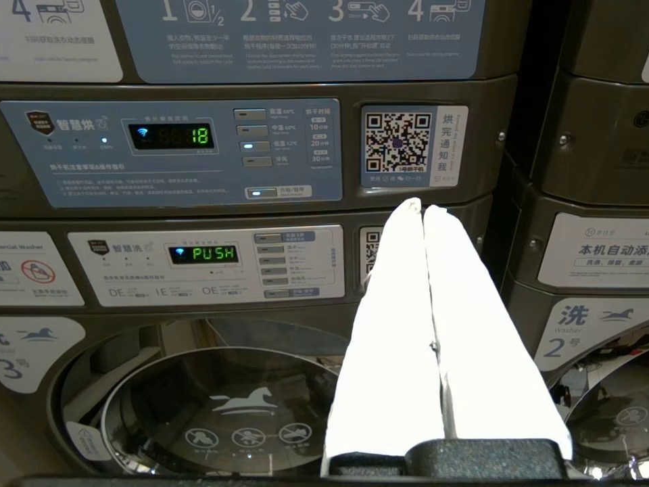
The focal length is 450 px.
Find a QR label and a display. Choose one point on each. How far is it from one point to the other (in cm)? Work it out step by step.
QR label: at (397, 129), depth ≈ 41.1 cm
Display: at (154, 136), depth ≈ 38.2 cm
Gap in the image plane ≈ 21.2 cm
Depth gap = 41.1 - 38.2 = 2.9 cm
Straight-line distance = √(gap in the image plane² + depth gap²) = √(21.2² + 2.9²) = 21.4 cm
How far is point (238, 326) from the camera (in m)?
0.548
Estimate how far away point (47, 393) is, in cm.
60.3
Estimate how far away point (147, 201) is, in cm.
42.0
